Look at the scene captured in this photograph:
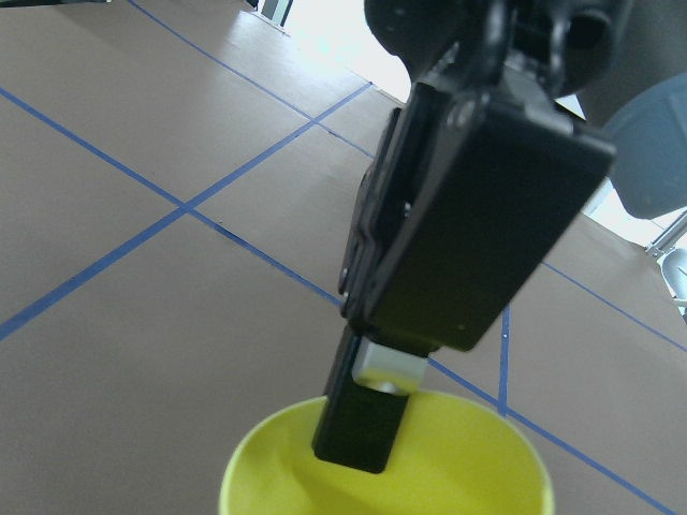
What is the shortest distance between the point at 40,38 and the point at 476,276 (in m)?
0.746

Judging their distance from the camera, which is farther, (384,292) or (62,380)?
(62,380)

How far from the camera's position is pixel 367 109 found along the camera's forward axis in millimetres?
1029

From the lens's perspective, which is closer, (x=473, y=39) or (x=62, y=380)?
(x=473, y=39)

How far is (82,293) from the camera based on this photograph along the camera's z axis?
39.7cm

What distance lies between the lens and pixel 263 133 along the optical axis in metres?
0.743

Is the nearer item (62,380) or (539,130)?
(539,130)

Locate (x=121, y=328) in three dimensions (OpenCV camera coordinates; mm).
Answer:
(-174, 54, 390)

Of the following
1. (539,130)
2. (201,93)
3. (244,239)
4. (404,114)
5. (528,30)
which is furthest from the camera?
(201,93)

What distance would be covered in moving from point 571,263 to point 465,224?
2.984 feet

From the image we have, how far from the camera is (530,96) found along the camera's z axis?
0.109 metres

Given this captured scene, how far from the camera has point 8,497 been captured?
10.92 inches

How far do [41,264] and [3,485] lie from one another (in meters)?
0.179

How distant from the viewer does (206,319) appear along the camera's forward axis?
0.436 m

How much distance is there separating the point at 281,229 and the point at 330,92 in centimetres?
51.5

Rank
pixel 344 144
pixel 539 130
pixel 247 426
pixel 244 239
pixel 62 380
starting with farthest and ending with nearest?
pixel 344 144
pixel 244 239
pixel 247 426
pixel 62 380
pixel 539 130

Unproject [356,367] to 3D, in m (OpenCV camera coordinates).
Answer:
(0.004, 0.033, 0.153)

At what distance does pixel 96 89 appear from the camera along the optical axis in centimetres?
62.1

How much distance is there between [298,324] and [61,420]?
218 mm

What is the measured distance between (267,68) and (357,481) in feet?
2.933

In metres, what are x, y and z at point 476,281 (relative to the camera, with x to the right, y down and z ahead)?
(0.031, 0.005, 0.118)

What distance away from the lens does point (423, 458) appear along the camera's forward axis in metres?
0.179

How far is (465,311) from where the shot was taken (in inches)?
4.84
